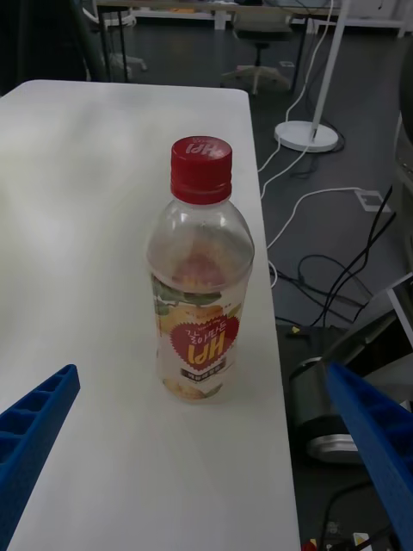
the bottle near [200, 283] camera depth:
19 cm
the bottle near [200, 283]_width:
6 cm
